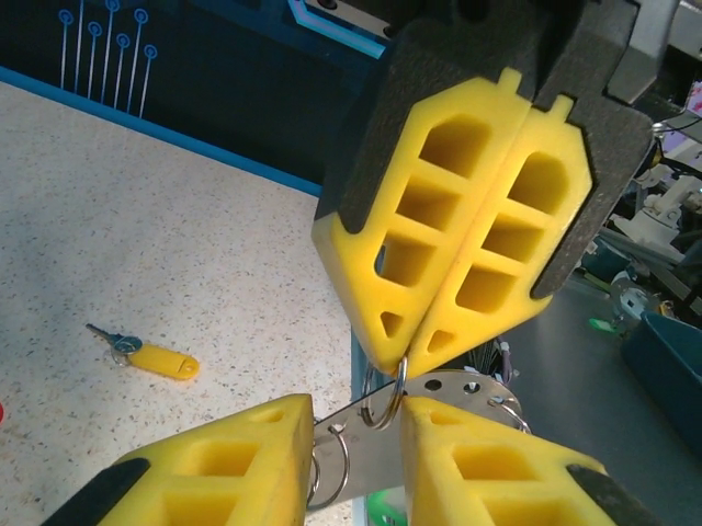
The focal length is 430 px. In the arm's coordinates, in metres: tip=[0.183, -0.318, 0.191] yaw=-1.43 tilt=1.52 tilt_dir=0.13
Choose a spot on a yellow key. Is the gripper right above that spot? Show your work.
Yellow key: at (162, 361)
Going straight down, the gripper lands at: (316, 488)
Error right in the image ≈ -0.079 m
Error up in the image ≈ 0.157 m
Image right, in the arm's axes = (cos(yaw), sin(yaw)) = (cos(-1.43), sin(-1.43)) = (0.140, -0.990)
Image up, in the arm's axes = (-sin(yaw), cos(yaw)) = (0.990, 0.140)
Move = error right * image right + error up * image up = -0.079 * (0.140, -0.990) + 0.157 * (0.990, 0.140) = (0.144, 0.100) m
Target = tip + move = (0.183, -0.318) + (0.144, 0.100) = (0.327, -0.218) m
Length of the move = sqrt(0.144^2 + 0.100^2) = 0.175 m
Lined up (within 0.02 m)? 0.175 >= 0.02, so no
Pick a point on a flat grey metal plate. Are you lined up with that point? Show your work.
Flat grey metal plate: at (372, 459)
Going straight down, the gripper lands at: (316, 488)
Error right in the image ≈ 0.012 m
Error up in the image ≈ 0.005 m
Image right, in the arm's axes = (cos(yaw), sin(yaw)) = (cos(-1.43), sin(-1.43)) = (0.140, -0.990)
Image up, in the arm's axes = (-sin(yaw), cos(yaw)) = (0.990, 0.140)
Move = error right * image right + error up * image up = 0.012 * (0.140, -0.990) + 0.005 * (0.990, 0.140) = (0.007, -0.011) m
Target = tip + move = (0.183, -0.318) + (0.007, -0.011) = (0.190, -0.329) m
Length of the move = sqrt(0.007^2 + (-0.011)^2) = 0.013 m
Lined up (within 0.02 m)? 0.013 < 0.02, so yes
